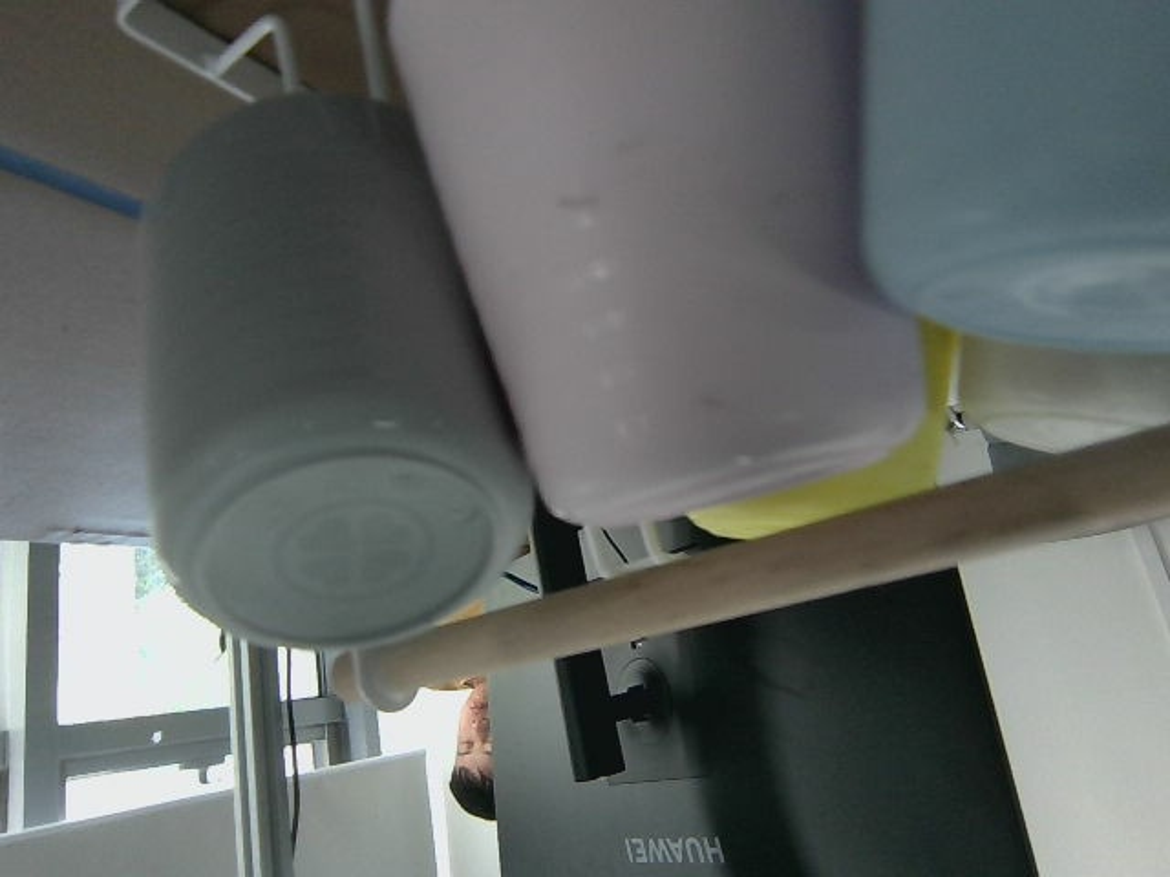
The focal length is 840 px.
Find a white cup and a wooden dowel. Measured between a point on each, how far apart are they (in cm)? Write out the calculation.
White cup: pixel (339, 479), depth ≈ 11.3 cm
Wooden dowel: pixel (1110, 485), depth ≈ 12.2 cm
Difference across the image ≈ 10.9 cm
Depth difference = 12.2 - 11.3 = 0.9 cm
Straight-line distance = sqrt(difference across the image^2 + depth difference^2) = sqrt(10.9^2 + 0.9^2) = 10.9 cm
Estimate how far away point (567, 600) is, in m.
0.176
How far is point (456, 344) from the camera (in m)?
0.120
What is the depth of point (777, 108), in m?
0.095
